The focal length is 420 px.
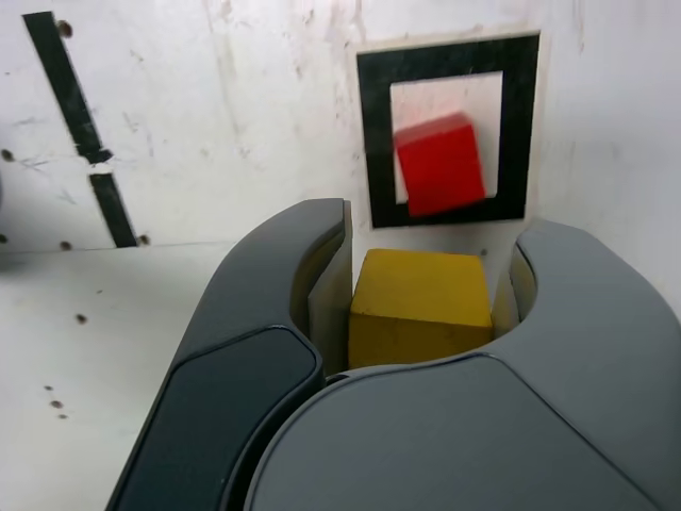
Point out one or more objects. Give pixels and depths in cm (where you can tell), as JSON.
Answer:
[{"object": "red cube", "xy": [441, 164], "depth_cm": 21.4}, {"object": "yellow cube", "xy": [418, 305]}]

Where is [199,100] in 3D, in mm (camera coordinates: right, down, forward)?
(-84, -95, 252)

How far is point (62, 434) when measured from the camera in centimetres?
41.3

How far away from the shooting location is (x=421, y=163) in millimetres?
215

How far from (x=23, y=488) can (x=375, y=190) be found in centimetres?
52.1

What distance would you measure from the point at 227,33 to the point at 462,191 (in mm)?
159

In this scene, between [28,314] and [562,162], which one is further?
[28,314]

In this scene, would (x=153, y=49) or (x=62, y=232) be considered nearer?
(x=153, y=49)

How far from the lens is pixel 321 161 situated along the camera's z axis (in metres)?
0.260

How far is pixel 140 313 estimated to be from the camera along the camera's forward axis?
1.088ft

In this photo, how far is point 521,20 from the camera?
0.706ft

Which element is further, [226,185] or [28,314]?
[28,314]

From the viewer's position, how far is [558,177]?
9.77 inches

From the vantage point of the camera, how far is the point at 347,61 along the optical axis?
0.233 m

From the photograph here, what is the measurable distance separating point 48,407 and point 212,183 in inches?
11.88

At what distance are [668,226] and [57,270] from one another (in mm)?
430

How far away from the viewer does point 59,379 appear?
14.88 inches

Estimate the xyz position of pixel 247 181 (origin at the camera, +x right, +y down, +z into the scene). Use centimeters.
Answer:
(-5.9, -4.9, 27.2)
